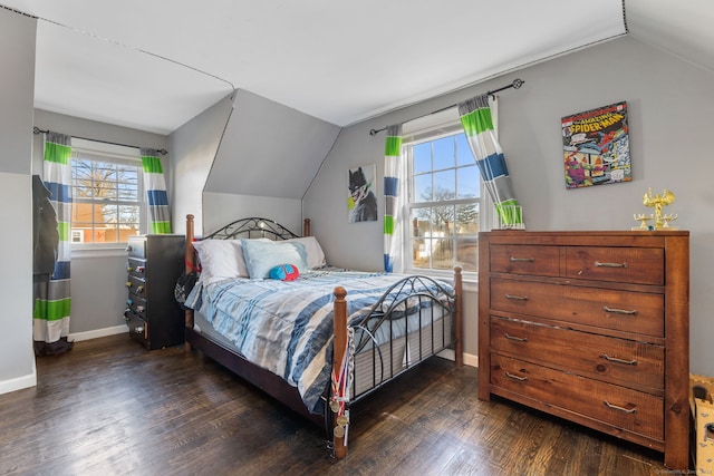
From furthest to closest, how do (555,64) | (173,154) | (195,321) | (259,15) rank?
(173,154), (195,321), (555,64), (259,15)

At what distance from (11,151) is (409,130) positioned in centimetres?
294

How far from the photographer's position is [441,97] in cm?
277

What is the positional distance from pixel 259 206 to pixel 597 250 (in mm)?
3161

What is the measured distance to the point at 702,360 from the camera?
1.76m

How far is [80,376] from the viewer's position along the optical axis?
95.6 inches

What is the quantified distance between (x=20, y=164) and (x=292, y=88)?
1.97 metres

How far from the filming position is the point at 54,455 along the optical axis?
1.55m

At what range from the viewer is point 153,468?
145 cm

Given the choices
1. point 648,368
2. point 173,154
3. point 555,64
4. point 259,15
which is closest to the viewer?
point 648,368

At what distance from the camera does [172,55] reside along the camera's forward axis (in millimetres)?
2203

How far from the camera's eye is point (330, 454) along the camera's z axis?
1.55 m

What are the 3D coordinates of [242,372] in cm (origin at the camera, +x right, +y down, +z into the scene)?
(-77, 91, 215)

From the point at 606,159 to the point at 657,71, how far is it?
0.53 meters

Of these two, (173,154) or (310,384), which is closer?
(310,384)

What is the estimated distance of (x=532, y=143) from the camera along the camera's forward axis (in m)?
2.29

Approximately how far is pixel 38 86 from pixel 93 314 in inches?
86.0

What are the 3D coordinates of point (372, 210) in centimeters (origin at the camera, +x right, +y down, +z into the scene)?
(15, -28, 326)

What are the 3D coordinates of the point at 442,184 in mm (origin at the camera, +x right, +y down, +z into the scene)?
(773, -485, 2900)

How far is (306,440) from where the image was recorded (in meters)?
1.66

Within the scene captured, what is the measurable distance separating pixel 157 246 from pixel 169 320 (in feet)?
2.32

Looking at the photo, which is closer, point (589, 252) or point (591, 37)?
point (589, 252)

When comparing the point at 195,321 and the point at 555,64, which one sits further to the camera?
the point at 195,321
